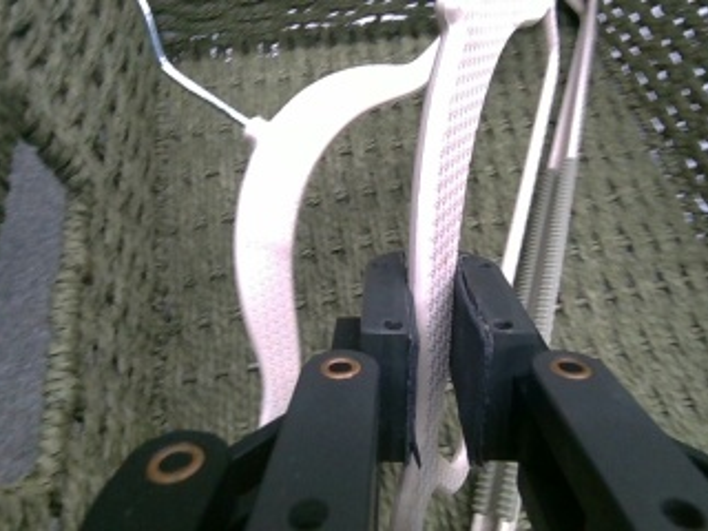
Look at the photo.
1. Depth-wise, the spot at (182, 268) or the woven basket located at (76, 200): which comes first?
the woven basket located at (76, 200)
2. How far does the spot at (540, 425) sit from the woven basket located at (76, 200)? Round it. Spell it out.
fourteen centimetres
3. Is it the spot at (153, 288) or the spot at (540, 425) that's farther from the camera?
the spot at (153, 288)
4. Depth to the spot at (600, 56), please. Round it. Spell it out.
twenty-seven centimetres
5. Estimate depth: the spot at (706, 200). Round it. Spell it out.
twenty-two centimetres
